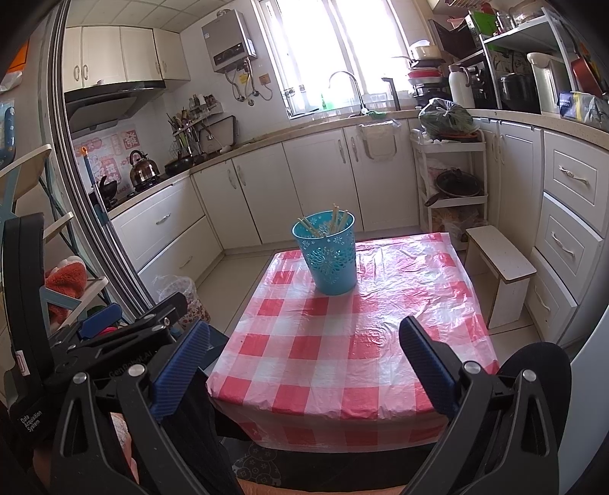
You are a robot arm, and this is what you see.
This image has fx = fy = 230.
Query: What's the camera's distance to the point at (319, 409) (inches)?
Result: 11.7in
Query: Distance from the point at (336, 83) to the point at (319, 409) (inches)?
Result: 77.7in
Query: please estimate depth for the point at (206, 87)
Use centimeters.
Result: 155.9cm
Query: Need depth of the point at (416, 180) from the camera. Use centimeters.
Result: 119.6cm
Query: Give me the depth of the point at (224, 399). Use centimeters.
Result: 34.2cm
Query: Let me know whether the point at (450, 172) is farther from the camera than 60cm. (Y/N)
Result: Y
